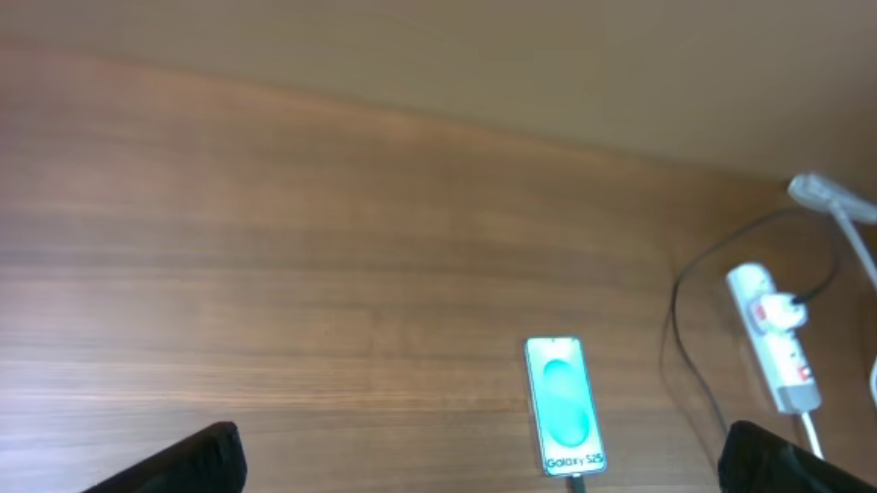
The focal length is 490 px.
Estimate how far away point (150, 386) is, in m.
0.412
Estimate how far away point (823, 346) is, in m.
0.713
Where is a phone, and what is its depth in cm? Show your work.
Pixel: (568, 427)
Endpoints: (555, 337), (575, 474)
Size in pixels = √((575 − 555)² + (474 − 337)²) = 138 px
True size ≈ 14.4 cm
Distance = focal length × true size / size in pixels = 490 × 14.4 / 138 = 51.1 cm
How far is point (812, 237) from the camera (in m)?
0.829
